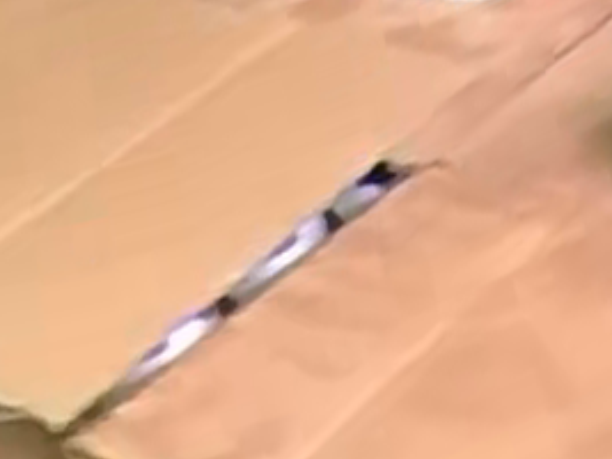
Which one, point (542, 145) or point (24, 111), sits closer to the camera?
point (542, 145)

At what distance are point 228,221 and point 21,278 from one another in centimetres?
15.5

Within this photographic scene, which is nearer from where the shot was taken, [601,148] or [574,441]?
[574,441]

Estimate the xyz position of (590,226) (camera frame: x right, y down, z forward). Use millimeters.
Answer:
(155, -2, 939)

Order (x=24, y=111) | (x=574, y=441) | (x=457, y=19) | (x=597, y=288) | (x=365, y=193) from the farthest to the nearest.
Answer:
(x=24, y=111)
(x=457, y=19)
(x=365, y=193)
(x=597, y=288)
(x=574, y=441)

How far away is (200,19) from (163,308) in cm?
20.7

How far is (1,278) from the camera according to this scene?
995 millimetres

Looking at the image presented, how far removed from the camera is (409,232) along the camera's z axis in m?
0.97

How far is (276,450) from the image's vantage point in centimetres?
82.7

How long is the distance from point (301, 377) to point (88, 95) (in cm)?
46.1

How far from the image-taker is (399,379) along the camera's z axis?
0.85m

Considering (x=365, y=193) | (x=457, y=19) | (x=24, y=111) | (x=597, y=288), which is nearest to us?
(x=597, y=288)

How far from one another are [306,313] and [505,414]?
0.14 metres

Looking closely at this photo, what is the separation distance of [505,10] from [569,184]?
0.658 ft

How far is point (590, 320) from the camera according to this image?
34.62 inches

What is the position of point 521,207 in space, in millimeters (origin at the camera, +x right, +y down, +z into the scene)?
(121, -12, 963)

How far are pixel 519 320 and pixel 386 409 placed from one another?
9.3cm

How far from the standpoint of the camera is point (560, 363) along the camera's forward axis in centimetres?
85.7

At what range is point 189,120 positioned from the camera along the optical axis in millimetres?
1069

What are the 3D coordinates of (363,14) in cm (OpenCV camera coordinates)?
(3.8, -14.1, 112.6)

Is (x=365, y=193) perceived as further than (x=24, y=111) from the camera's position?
No

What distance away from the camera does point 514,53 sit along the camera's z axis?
1.09 meters

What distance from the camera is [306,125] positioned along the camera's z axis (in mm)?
1113
